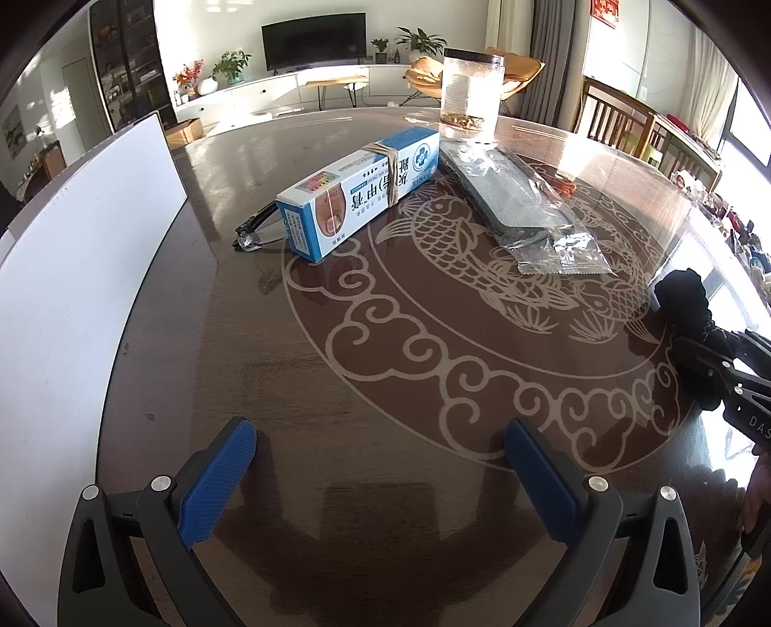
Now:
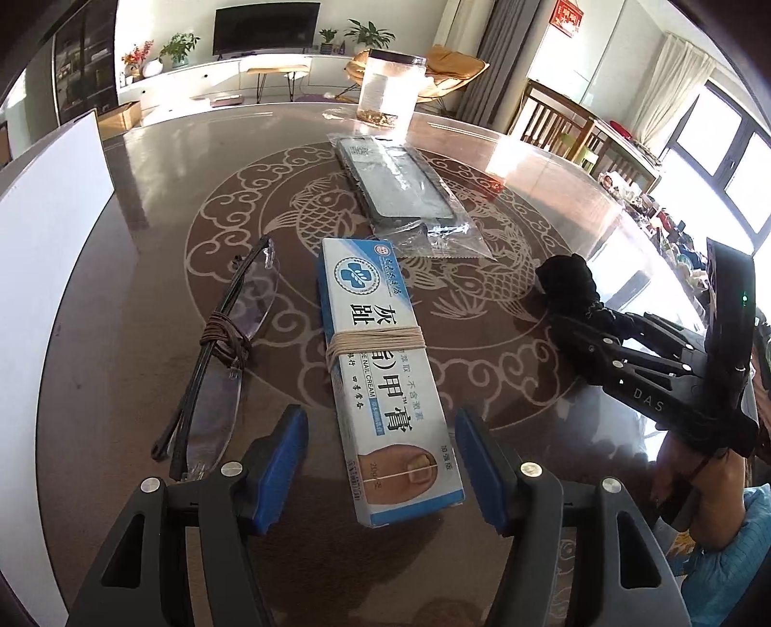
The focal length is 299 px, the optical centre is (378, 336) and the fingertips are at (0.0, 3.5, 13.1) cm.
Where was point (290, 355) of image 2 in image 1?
[427, 389]
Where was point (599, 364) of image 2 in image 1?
[719, 389]
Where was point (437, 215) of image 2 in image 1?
[557, 225]
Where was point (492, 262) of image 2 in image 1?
[613, 278]
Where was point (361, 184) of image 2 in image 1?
[473, 191]
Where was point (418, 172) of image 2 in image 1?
[525, 177]
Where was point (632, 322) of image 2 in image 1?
[739, 341]
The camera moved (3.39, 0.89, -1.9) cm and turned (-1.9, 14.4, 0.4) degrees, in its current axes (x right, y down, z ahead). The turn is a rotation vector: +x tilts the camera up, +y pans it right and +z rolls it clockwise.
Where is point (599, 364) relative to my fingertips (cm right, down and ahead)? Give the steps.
In image 1: (719, 389)
Lens distortion: too large to triangulate
Estimated depth ≈ 14.4 cm
Right of the camera ≈ 13.4 cm
Down from the camera ≈ 1.7 cm
From the fingertips = (right, down, depth) − fingertips = (13.4, 1.7, 14.4) − (0.0, 3.5, 13.1) = (13.4, -1.8, 1.3) cm
Between the fingers? no
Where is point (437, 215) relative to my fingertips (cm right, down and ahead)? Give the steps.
In image 1: (557, 225)
Lens distortion: too large to triangulate
Estimated depth ≈ 21.7 cm
Right of the camera ≈ 4.6 cm
Down from the camera ≈ -9.4 cm
From the fingertips = (right, down, depth) − fingertips = (4.6, -9.4, 21.7) − (0.0, 3.5, 13.1) = (4.6, -12.9, 8.6) cm
Between the fingers? no
